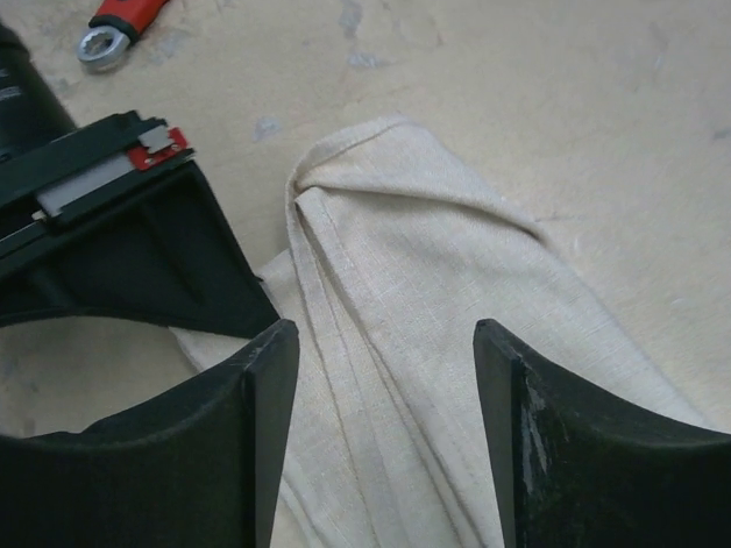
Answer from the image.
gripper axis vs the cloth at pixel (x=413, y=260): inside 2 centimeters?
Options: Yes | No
No

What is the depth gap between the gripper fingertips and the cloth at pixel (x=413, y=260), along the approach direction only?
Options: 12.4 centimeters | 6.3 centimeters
6.3 centimeters

